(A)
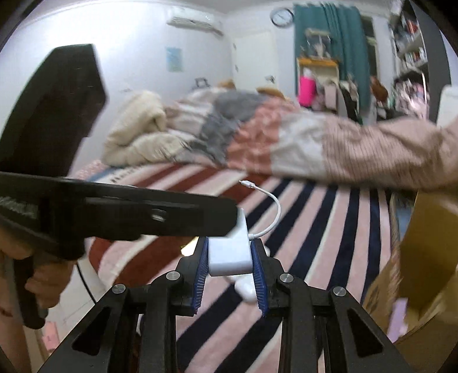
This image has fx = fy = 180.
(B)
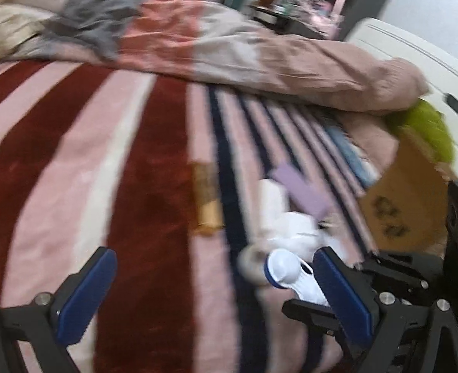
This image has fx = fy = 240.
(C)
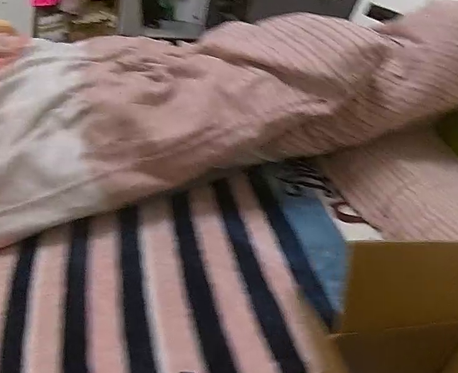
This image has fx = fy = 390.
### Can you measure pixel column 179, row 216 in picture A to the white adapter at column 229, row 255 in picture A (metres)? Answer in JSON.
{"result_m": 0.058}

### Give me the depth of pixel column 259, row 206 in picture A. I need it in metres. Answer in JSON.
{"result_m": 0.419}

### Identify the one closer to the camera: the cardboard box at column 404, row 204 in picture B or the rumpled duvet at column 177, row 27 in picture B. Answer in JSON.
{"result": "cardboard box"}

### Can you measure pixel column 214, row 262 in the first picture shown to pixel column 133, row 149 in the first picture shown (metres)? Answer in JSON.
{"result_m": 0.699}

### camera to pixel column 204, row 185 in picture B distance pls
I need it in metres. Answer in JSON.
{"result_m": 0.234}

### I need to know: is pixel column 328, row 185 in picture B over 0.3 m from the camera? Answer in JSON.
{"result": true}

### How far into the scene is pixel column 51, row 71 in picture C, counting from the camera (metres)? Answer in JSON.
{"result_m": 0.516}

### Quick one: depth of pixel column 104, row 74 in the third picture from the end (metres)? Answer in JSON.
{"result_m": 1.431}

